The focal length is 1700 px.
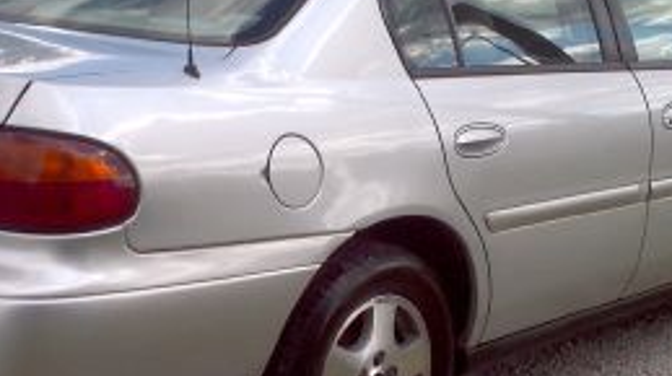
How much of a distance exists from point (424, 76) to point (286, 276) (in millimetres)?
773

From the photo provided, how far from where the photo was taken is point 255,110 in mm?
3799

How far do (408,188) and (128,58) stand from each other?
2.43 ft

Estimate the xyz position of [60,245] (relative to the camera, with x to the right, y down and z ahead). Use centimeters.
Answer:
(-56, 12, 348)

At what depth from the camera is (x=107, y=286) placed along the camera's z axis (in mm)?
3488

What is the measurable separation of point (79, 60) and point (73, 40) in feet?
0.96

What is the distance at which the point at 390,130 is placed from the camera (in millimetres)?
4086

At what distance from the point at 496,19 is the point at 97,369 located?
1729mm

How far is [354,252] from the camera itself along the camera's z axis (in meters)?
4.04

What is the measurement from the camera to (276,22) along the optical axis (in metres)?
4.12

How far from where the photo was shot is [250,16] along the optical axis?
4.17m

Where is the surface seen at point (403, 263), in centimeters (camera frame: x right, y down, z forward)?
(16, 18, 411)

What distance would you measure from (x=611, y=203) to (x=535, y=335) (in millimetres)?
437

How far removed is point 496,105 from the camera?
4.45 metres

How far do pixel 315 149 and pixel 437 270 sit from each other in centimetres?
67

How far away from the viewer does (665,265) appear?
5.17m

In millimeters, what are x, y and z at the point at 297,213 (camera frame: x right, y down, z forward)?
(-88, 59, 3830)

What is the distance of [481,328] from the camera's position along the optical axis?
449cm
